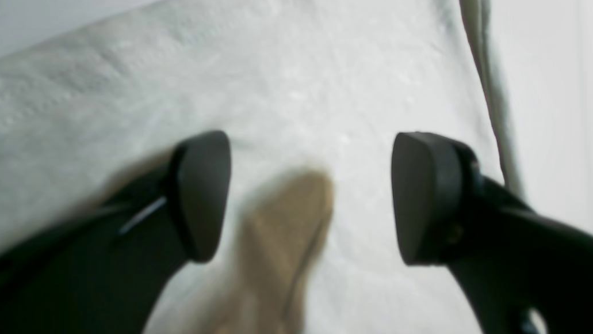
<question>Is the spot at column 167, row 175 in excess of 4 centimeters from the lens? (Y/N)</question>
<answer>Y.</answer>
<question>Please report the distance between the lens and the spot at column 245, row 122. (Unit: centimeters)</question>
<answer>Relative to the camera, the spot at column 245, row 122 sits at a depth of 16.2 centimeters.</answer>
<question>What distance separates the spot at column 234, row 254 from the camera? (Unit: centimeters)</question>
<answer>The spot at column 234, row 254 has a depth from the camera of 15.2 centimeters.</answer>
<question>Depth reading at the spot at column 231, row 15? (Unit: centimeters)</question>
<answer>The spot at column 231, row 15 lies at roughly 16.5 centimeters from the camera.</answer>
